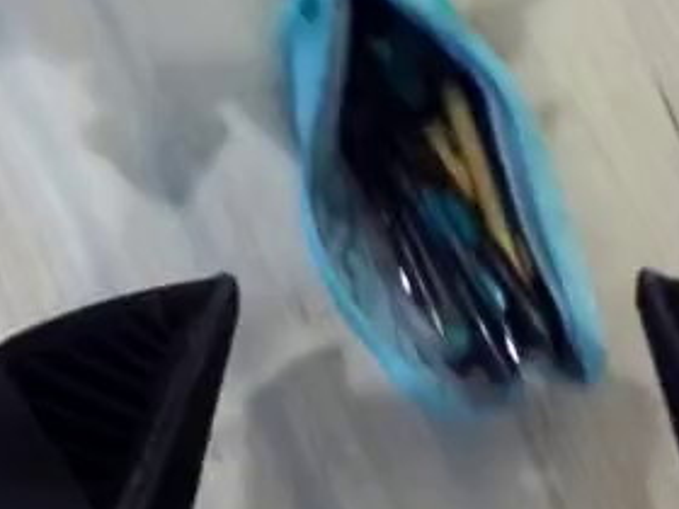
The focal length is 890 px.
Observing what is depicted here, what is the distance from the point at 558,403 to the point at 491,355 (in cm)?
6.9

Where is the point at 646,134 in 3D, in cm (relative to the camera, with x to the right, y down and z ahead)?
(15.6, -6.1, 43.7)

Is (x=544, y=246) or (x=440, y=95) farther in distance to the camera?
(x=440, y=95)

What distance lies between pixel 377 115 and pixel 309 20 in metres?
0.052

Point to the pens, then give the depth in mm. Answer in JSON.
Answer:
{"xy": [413, 202], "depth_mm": 400}

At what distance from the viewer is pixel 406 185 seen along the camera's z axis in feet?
1.316

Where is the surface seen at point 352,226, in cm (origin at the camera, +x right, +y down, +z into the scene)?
(0.6, -1.3, 40.0)

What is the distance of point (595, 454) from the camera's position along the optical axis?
428 mm

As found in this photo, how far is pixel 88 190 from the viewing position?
449mm

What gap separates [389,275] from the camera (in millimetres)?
404

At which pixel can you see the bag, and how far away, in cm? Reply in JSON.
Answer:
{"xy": [544, 214], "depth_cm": 36.0}

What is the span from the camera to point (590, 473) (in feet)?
1.402

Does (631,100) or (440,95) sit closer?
(440,95)

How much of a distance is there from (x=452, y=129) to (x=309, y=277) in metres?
0.102

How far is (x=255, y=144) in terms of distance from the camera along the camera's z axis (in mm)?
446

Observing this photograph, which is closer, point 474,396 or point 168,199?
point 474,396

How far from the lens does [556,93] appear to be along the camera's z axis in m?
0.441

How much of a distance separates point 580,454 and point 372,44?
0.221 metres

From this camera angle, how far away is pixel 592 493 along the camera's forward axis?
0.427m
